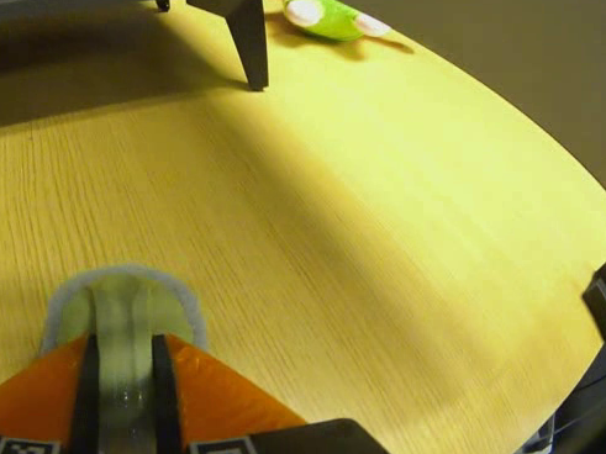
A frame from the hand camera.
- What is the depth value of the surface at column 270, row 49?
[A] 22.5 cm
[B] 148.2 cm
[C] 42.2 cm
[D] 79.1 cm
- [C] 42.2 cm
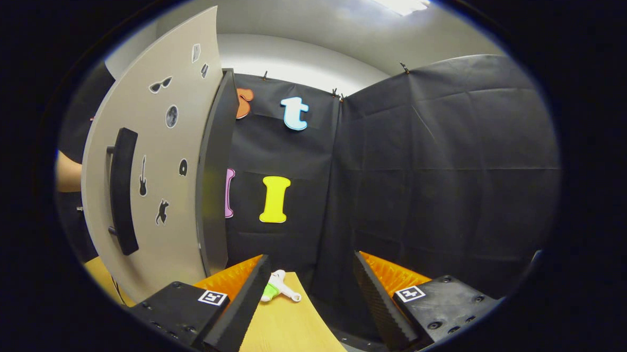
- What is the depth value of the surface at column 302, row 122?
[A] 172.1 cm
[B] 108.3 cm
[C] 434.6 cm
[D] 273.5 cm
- [B] 108.3 cm
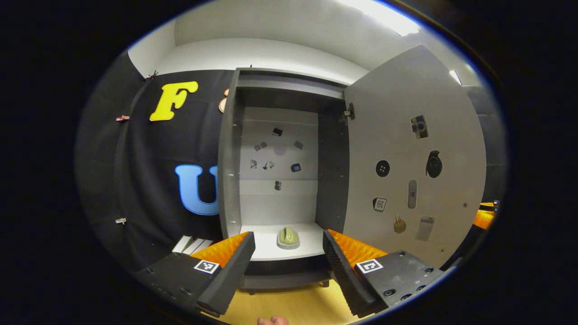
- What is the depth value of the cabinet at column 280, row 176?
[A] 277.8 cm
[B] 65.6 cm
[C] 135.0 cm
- [B] 65.6 cm
